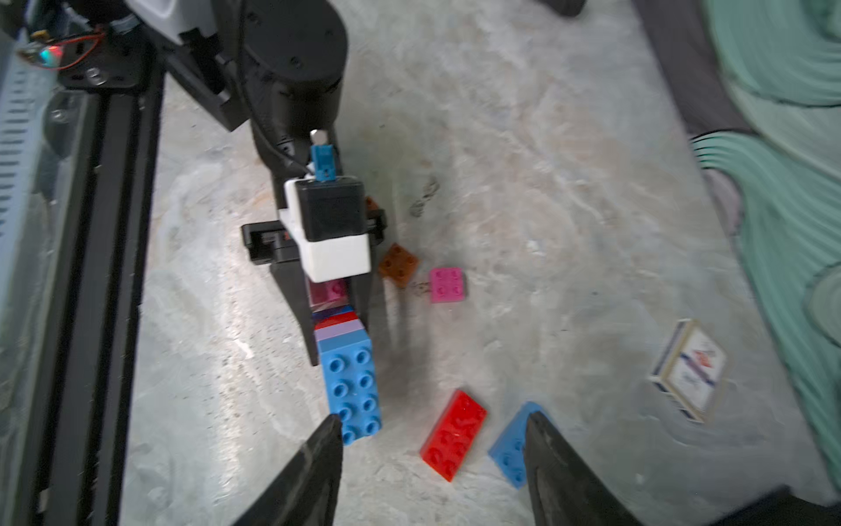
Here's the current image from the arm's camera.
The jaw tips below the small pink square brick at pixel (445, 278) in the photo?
yes
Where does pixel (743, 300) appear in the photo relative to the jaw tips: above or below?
above
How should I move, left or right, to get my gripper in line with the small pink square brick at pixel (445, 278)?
right
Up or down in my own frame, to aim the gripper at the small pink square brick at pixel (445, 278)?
down
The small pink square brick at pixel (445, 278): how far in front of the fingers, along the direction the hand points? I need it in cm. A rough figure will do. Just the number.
19
